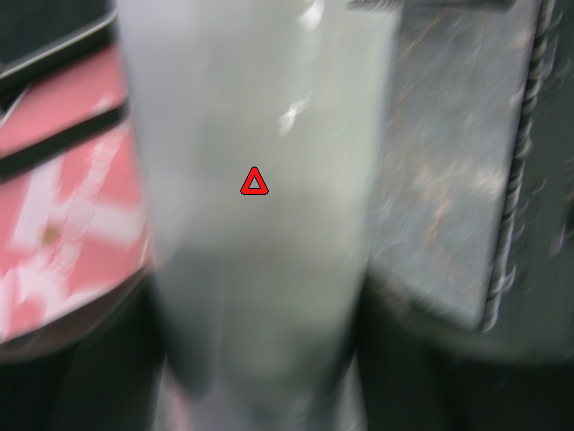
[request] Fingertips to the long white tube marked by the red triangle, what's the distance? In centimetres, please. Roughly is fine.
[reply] 8 centimetres
